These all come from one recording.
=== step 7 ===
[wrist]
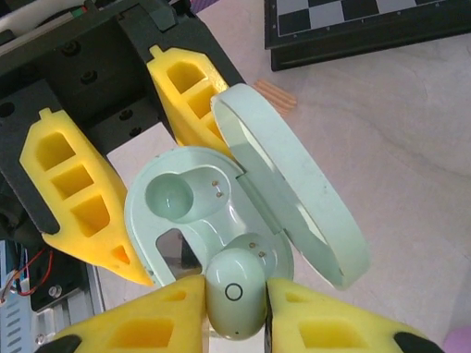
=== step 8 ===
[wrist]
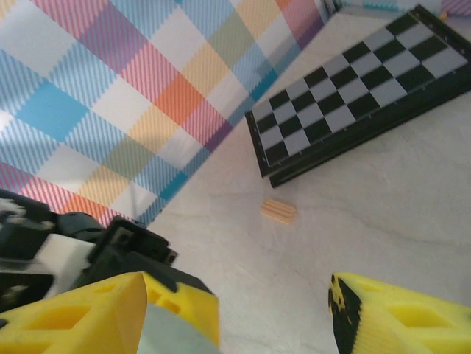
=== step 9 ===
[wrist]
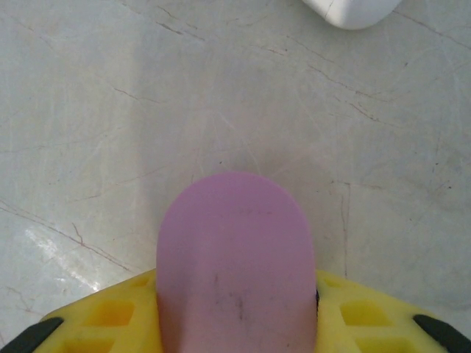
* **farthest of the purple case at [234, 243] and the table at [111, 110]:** the table
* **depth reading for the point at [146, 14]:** 10.1 cm
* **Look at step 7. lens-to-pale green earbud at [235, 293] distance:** 8.4 cm
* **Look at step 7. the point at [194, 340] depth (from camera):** 6.5 cm
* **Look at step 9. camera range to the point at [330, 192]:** 9.7 cm
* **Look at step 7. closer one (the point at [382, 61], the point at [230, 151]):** the point at [230, 151]
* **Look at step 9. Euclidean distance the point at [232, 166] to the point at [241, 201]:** 2.4 cm
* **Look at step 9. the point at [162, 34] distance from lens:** 10.0 cm
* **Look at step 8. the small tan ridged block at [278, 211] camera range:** 49.5 cm
